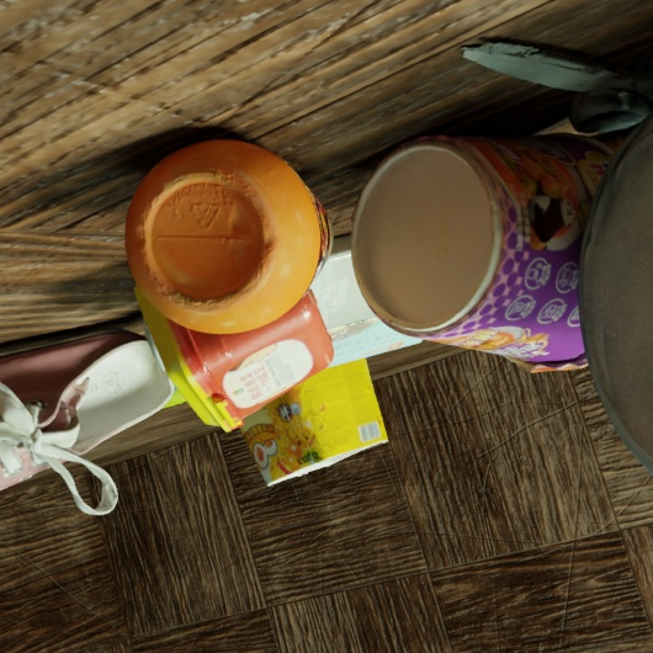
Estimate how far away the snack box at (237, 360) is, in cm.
57.4
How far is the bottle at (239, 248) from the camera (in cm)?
43.5
